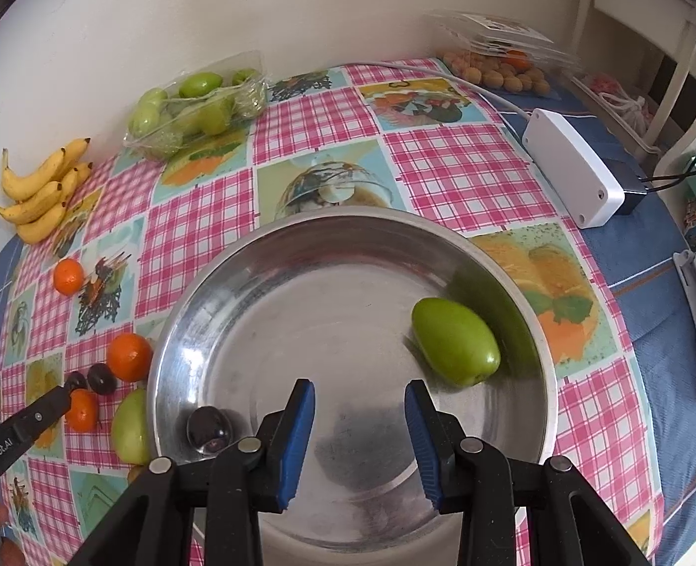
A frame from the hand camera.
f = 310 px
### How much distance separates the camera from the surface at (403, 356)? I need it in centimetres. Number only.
17.6

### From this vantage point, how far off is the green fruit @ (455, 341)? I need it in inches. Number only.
5.9

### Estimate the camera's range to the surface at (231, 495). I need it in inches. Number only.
2.2

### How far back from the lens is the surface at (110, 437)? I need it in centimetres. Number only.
17.0

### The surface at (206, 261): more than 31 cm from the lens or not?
nope

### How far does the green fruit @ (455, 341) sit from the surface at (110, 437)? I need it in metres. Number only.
0.271

